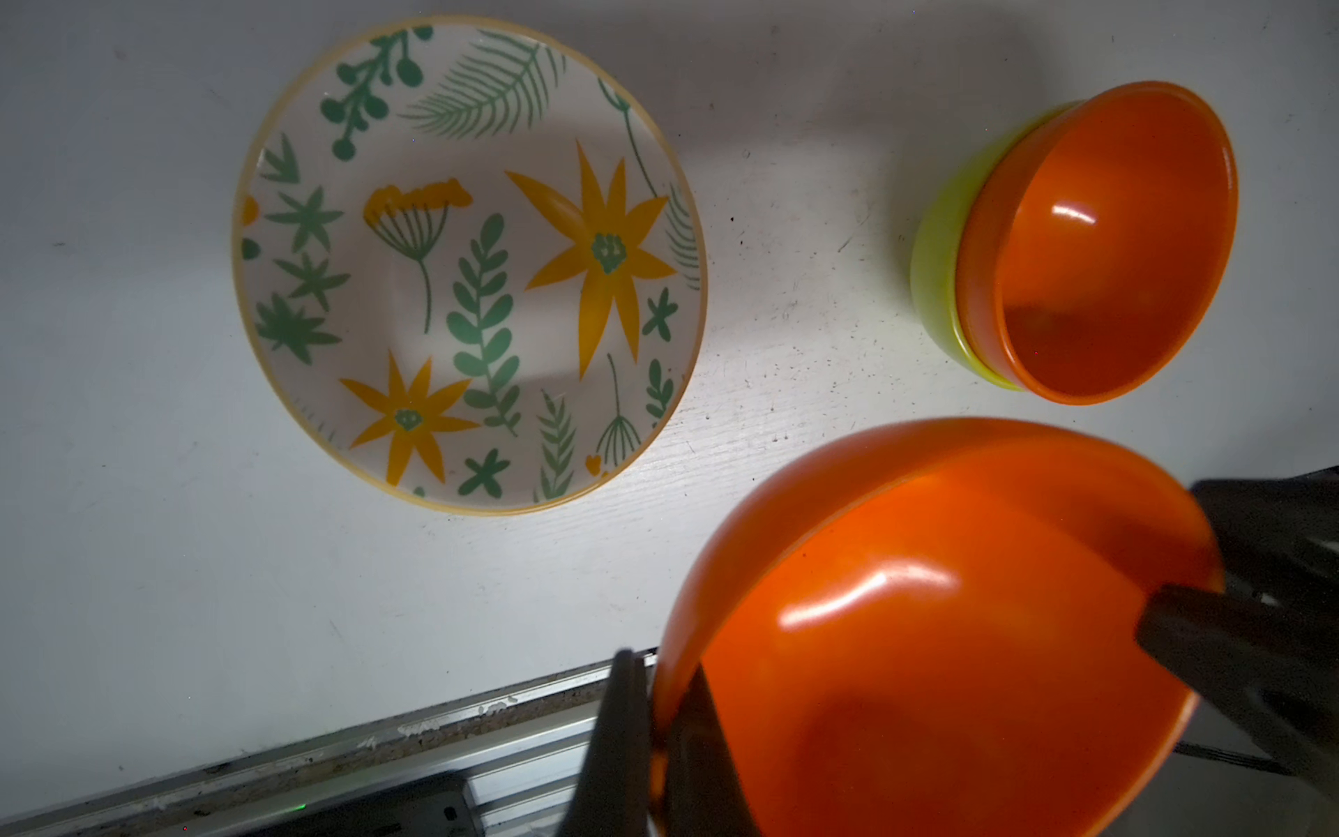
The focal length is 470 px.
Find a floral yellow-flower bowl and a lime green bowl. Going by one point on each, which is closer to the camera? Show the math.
Floral yellow-flower bowl: at (471, 259), depth ≈ 16.4 cm
Lime green bowl: at (946, 219), depth ≈ 20.4 cm
Compare the depths: 16.4 < 20.4
Closer: floral yellow-flower bowl
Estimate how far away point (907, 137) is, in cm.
23.2
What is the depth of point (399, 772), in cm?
26.7
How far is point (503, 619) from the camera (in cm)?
26.0
